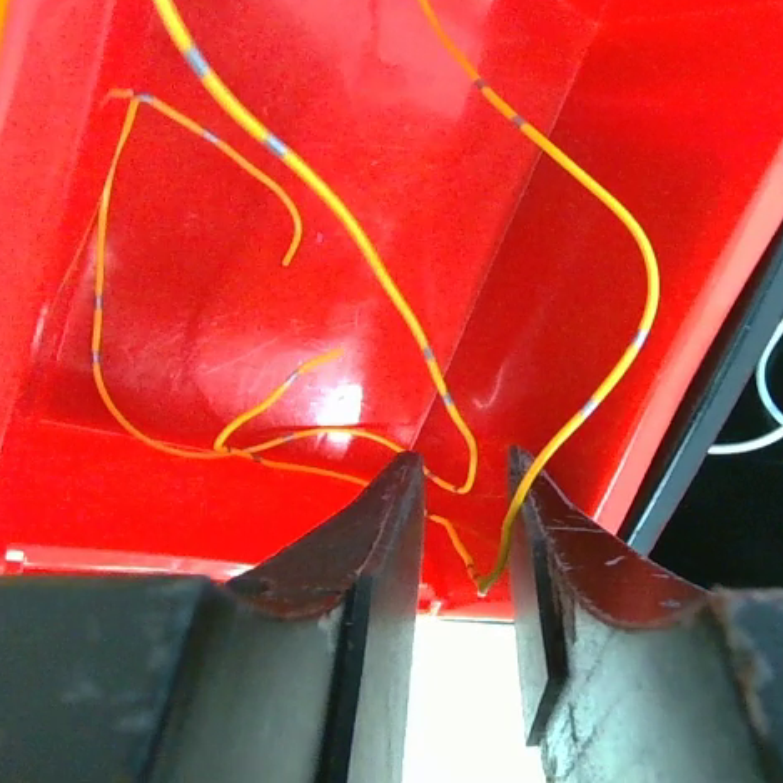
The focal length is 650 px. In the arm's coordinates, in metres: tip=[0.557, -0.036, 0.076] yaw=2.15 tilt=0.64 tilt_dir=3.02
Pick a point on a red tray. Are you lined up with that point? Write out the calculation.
Red tray: pixel (697, 94)
Where the gripper would land, going straight down: (395, 393)
Gap right in the picture ≈ 0.053 m
Gap up in the picture ≈ 0.078 m
Picture right, in the arm's axes = (cos(yaw), sin(yaw)) = (cos(2.15), sin(2.15)) = (-0.547, 0.837)
Picture up, in the arm's axes = (-sin(yaw), cos(yaw)) = (-0.837, -0.547)
Move = gap right × picture right + gap up × picture up = 0.053 × (-0.547, 0.837) + 0.078 × (-0.837, -0.547) = (-0.094, 0.002) m
New position = tip + move = (0.557, -0.036) + (-0.094, 0.002) = (0.463, -0.034) m
Length of the move = √((-0.094)² + 0.002²) = 0.094 m
Lined up (within 0.02 m)? 0.094 ≥ 0.02, so no
